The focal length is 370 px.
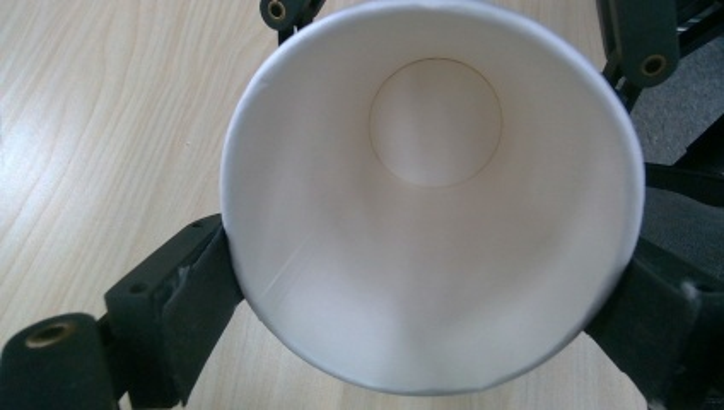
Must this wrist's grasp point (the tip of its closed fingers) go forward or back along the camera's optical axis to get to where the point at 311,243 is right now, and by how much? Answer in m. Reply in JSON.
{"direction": "back", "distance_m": 0.020}

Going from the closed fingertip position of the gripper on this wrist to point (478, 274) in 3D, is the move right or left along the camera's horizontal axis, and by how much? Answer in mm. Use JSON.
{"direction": "right", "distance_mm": 20}

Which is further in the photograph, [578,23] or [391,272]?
[578,23]

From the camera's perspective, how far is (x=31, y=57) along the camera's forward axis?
27.2 centimetres

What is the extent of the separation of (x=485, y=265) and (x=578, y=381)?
0.480ft

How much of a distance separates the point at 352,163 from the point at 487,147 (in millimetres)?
41

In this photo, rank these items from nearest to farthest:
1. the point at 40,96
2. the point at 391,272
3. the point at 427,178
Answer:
the point at 391,272 < the point at 427,178 < the point at 40,96

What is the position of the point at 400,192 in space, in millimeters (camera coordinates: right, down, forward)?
(12, -4, 117)

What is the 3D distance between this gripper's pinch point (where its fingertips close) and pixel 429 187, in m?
0.019

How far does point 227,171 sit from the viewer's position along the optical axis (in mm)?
73

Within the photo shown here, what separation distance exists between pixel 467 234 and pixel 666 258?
0.044 metres

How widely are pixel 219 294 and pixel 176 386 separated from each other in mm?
19

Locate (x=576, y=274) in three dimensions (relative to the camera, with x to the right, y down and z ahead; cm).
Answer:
(4.5, 1.5, 7.8)

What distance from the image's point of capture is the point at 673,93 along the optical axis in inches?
37.41

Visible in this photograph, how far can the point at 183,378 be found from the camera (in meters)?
0.069

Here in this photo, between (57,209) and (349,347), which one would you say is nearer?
(349,347)

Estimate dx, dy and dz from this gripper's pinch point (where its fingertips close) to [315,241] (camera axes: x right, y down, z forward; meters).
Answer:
(-0.022, 0.002, -0.019)

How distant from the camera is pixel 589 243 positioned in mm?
75

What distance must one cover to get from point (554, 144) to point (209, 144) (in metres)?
0.220

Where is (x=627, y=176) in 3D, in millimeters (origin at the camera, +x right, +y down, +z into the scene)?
(47, -5, 65)

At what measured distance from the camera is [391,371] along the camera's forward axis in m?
0.086

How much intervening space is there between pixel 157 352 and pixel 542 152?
0.089 m

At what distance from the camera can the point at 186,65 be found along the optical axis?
10.60 inches

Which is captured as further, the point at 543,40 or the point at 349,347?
the point at 349,347

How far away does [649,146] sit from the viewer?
2.959 feet

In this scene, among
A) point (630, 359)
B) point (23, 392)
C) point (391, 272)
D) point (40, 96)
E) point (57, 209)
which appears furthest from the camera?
point (40, 96)

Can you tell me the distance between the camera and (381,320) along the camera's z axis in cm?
9.2
